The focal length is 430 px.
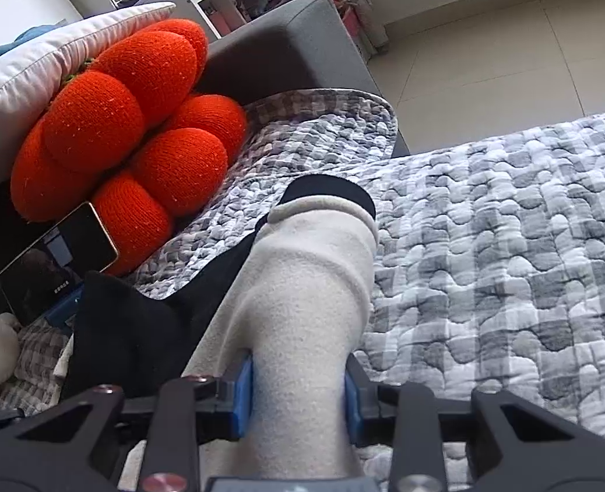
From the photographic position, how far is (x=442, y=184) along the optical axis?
31.7 centimetres

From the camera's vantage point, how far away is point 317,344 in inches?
4.93

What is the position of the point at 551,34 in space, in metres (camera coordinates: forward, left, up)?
(1.257, -0.914, 0.776)

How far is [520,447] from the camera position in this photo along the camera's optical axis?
0.061 m

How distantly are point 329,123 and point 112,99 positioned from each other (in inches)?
11.53

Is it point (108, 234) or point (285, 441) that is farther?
point (108, 234)

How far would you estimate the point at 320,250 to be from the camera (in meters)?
0.147

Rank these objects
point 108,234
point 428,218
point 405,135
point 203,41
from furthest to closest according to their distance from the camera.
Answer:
point 405,135
point 203,41
point 108,234
point 428,218

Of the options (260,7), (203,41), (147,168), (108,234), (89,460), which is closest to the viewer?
(89,460)

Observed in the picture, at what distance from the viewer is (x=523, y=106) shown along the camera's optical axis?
3.507 feet

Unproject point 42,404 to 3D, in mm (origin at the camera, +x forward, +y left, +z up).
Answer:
(427, 311, -189)

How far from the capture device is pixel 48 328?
1.808 ft

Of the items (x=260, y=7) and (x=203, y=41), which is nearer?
(x=203, y=41)

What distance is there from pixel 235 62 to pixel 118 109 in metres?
0.239

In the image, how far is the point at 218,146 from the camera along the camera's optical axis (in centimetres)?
53.2

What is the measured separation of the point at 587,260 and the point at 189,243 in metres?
0.399

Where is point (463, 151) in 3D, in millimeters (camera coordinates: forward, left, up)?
(340, -134, 80)

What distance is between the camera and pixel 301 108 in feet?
2.018

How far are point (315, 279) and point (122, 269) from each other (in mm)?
419

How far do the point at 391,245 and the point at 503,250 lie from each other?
0.080 m

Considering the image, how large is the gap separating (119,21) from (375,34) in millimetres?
1586

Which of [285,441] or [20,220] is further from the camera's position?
[20,220]

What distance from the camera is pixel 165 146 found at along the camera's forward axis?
20.20 inches
